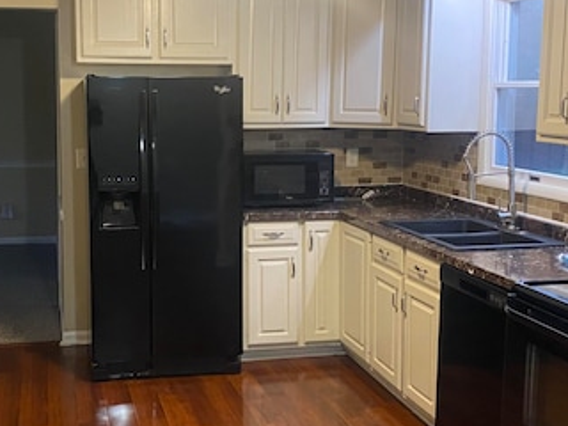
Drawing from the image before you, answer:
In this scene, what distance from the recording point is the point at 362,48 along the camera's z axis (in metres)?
4.85

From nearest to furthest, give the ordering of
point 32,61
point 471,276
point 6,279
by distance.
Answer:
point 471,276 < point 6,279 < point 32,61

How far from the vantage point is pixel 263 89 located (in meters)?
4.86

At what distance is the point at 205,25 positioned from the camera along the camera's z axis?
15.5ft

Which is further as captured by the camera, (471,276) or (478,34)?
(478,34)

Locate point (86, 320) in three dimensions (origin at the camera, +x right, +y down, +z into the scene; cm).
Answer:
(-121, 66, 497)

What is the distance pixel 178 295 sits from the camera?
4.44 meters

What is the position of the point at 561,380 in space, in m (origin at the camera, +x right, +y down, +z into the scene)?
(0.87, 0.53, 2.71)

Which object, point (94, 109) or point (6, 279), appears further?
point (6, 279)

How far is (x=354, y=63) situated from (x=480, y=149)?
0.89m

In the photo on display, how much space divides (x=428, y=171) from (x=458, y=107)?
2.11ft

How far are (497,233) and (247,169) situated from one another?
1.42 meters

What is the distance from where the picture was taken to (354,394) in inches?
169

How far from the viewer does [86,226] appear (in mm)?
4898

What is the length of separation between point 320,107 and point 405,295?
147cm

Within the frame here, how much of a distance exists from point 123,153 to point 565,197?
2143mm

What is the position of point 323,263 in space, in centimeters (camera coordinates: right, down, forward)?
(22, 29, 471)

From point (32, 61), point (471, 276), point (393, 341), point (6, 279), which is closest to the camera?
point (471, 276)

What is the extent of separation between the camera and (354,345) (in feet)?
15.1

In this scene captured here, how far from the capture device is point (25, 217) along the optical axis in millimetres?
8248

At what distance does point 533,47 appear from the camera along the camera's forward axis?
4.22 metres

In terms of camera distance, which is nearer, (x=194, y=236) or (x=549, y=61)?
(x=549, y=61)

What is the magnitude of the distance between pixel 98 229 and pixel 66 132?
0.79 m
